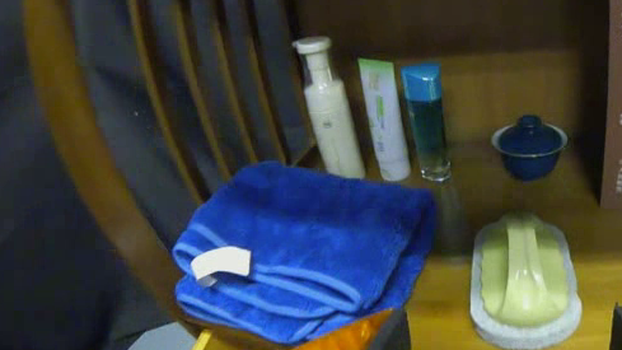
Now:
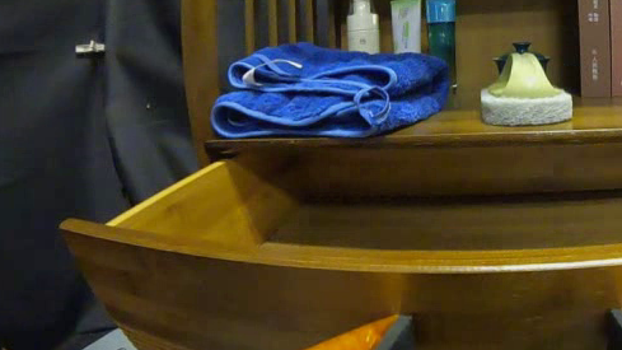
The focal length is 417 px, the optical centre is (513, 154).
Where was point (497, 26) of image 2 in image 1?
[500, 69]
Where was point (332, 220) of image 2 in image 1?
hidden
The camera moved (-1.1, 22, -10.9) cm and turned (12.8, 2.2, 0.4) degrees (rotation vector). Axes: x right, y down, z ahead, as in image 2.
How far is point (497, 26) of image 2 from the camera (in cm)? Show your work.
In image 1: (500, 69)
Lens distortion: too large to triangulate
Depth by eye ≈ 60.6 cm
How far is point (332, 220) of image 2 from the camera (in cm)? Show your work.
In image 1: hidden, so can't triangulate
Depth by eye ≈ 40.7 cm
